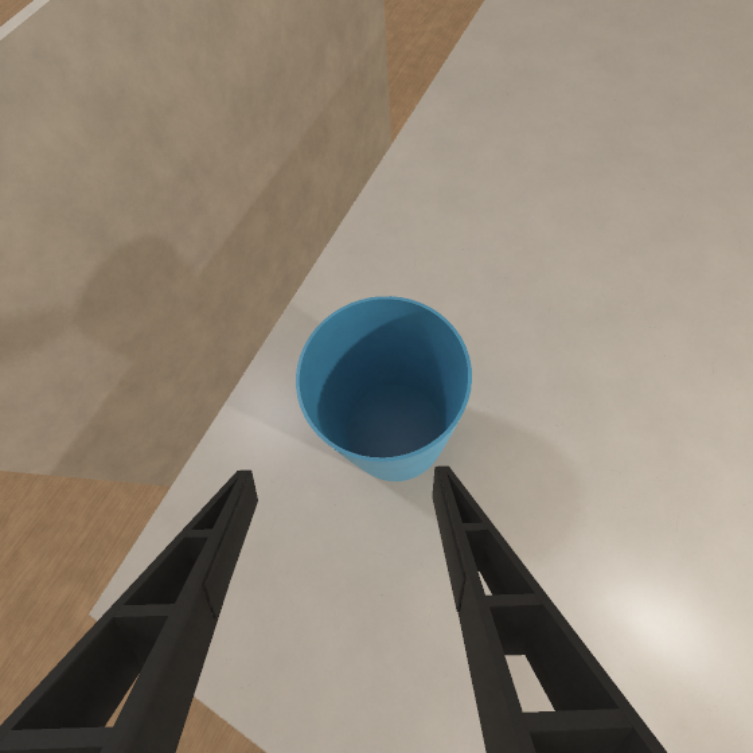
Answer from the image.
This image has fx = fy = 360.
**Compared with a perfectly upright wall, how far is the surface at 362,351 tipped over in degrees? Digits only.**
0

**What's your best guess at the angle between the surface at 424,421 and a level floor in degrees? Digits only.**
0

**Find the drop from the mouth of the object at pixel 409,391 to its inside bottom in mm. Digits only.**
155

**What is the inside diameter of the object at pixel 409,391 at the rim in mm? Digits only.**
94

